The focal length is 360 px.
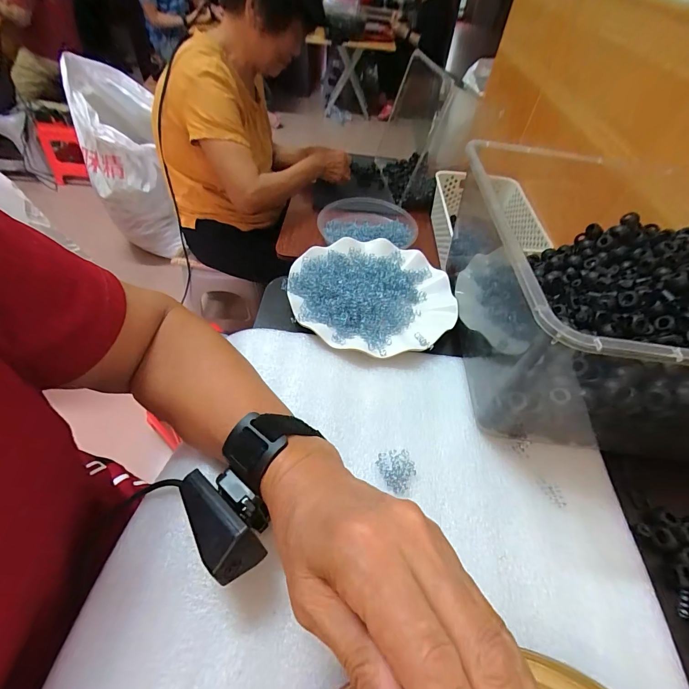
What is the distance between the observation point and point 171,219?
1.412 meters

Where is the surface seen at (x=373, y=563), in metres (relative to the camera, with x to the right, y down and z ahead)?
(0.011, 0.080, 0.130)

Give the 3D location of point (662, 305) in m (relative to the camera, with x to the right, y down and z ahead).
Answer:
(0.277, -0.034, 0.312)

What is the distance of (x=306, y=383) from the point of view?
1.086 ft

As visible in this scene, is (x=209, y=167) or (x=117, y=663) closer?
(x=117, y=663)

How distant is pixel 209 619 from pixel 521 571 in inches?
8.20

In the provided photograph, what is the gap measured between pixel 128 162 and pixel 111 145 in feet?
0.222

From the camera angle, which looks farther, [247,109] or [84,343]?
[247,109]

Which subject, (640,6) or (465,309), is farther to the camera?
(640,6)

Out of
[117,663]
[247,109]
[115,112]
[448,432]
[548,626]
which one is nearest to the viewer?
[117,663]

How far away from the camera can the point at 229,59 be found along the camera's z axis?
0.821m

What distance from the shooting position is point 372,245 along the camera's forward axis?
0.464 meters

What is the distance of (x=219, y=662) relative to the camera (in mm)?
205

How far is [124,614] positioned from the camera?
0.718 ft

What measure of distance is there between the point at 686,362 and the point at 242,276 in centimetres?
104.5

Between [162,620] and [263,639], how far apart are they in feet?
0.207

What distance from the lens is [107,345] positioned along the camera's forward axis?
25.7cm

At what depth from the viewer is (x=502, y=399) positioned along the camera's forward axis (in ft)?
0.903

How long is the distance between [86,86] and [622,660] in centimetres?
189.1

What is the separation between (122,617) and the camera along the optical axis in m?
0.218

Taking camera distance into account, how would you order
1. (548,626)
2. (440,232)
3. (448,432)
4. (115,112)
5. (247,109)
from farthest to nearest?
(115,112)
(440,232)
(247,109)
(448,432)
(548,626)

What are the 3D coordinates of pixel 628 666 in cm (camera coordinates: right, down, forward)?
(17.4, 19.6, 21.8)

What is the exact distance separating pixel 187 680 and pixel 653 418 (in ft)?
1.134
